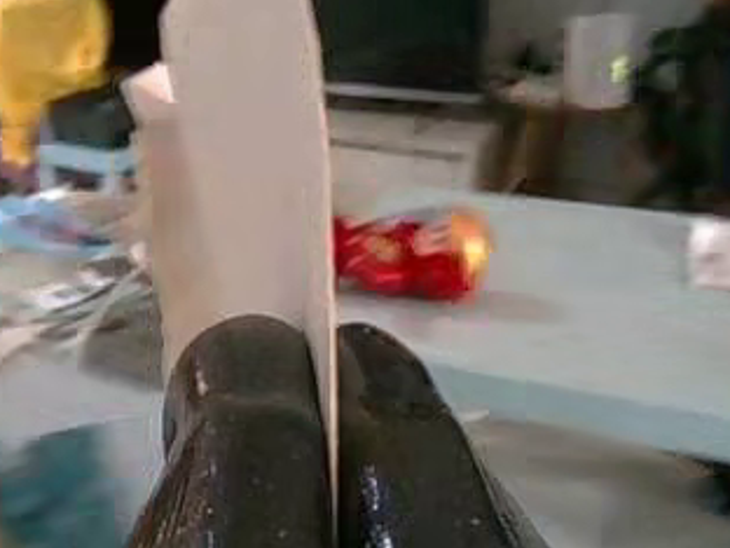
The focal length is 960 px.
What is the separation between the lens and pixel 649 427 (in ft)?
2.88

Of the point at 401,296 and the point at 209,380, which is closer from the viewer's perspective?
the point at 209,380

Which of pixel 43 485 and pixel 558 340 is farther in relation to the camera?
pixel 558 340

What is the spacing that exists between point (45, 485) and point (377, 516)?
0.829 ft

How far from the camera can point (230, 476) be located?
0.07m

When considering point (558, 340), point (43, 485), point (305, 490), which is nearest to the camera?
point (305, 490)

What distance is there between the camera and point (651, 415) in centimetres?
87.4

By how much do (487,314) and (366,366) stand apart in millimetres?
927

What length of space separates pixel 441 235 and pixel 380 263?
69mm

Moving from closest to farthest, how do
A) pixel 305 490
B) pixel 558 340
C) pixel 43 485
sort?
1. pixel 305 490
2. pixel 43 485
3. pixel 558 340

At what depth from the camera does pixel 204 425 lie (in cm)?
7.1

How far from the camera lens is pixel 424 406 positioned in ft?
0.26

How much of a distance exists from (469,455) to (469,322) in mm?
918

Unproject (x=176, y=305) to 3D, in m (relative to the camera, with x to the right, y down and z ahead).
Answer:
(-0.031, 0.005, 0.153)

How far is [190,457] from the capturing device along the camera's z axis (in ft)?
0.23

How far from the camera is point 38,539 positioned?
0.27 m

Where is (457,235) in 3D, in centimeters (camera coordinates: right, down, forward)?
(9.1, -3.9, 99.5)

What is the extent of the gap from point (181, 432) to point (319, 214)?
2.8 centimetres

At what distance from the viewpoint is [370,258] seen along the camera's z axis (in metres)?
1.01

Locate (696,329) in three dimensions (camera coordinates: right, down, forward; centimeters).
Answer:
(32.1, 5.5, 98.4)

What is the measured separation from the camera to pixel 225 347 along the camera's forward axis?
0.279ft

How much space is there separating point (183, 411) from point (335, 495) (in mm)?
16
